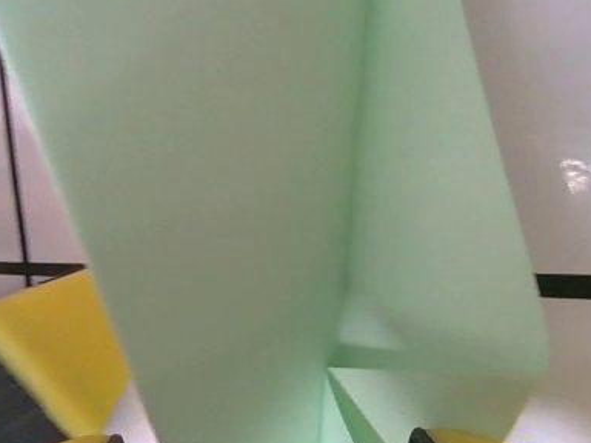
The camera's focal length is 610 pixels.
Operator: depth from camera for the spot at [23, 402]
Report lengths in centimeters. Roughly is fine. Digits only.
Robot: 11
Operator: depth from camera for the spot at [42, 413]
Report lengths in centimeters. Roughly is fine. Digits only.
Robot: 11
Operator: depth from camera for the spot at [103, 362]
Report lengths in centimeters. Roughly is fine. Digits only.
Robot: 12
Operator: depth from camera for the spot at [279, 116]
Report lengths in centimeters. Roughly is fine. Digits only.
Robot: 12
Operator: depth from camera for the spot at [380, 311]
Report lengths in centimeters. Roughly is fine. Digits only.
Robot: 12
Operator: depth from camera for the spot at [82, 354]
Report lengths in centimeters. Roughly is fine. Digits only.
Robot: 12
